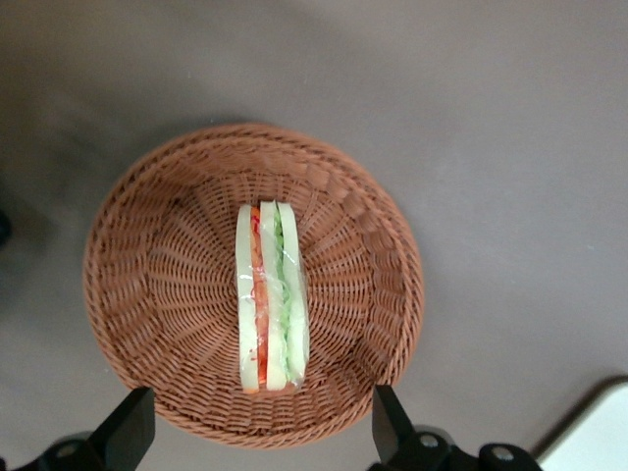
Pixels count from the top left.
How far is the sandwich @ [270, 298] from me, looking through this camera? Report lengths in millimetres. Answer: Approximately 276 millimetres
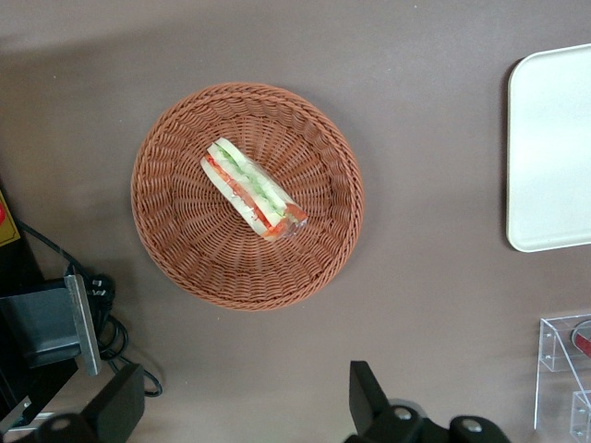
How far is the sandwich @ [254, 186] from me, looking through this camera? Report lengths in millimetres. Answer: Approximately 395 millimetres
